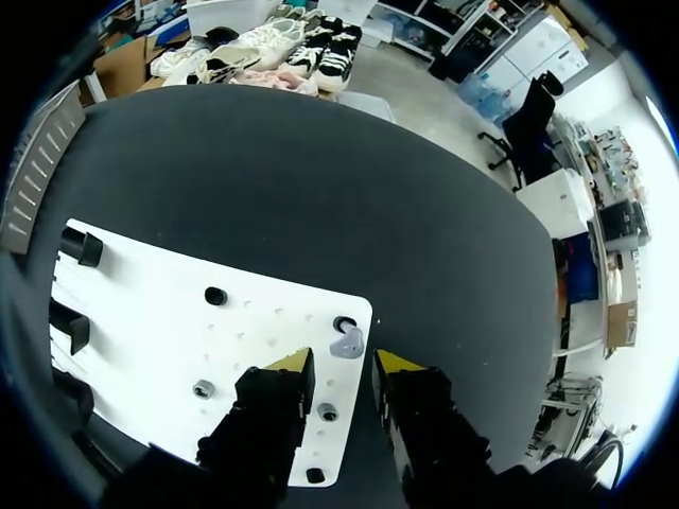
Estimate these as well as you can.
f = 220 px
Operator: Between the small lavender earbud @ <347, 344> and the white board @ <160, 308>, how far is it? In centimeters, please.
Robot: 12.0 cm.
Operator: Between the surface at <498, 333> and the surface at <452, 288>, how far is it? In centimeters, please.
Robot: 9.0 cm.
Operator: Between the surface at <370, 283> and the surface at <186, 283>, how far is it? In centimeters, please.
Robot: 12.7 cm.
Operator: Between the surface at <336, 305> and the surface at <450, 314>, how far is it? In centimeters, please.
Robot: 10.6 cm.
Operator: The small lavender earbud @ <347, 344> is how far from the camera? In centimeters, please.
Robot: 10.7 cm.
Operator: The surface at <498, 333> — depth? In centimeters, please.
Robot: 19.5 cm.
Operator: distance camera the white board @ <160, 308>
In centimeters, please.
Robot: 10.6 cm.
